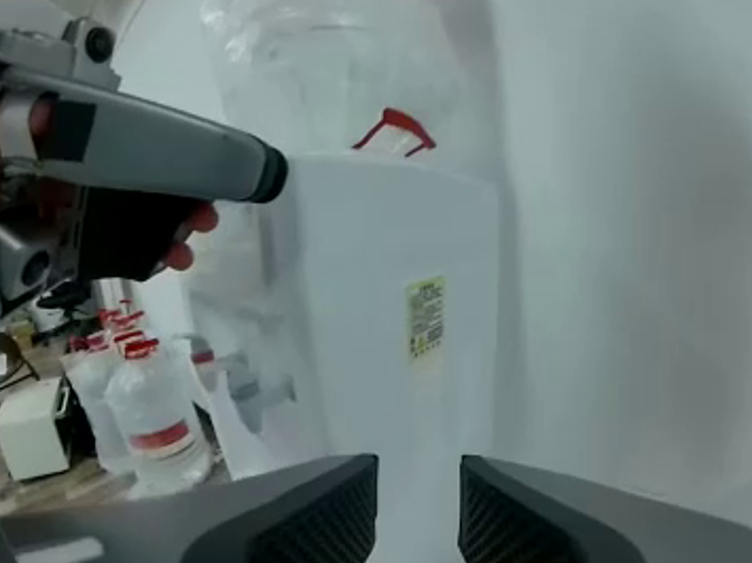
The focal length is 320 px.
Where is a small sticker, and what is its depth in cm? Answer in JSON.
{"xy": [424, 295], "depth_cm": 27.0}
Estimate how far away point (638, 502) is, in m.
0.063
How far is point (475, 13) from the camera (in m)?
0.347
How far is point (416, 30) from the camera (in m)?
0.243
